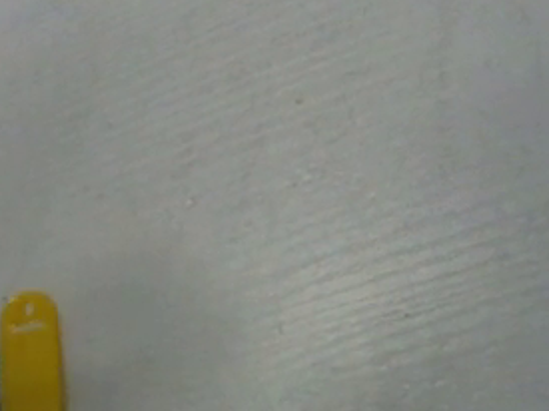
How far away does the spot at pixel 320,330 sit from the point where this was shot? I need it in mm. 207
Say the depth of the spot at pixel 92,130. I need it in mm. 237
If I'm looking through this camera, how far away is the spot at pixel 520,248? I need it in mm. 190
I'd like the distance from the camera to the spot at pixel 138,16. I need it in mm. 233
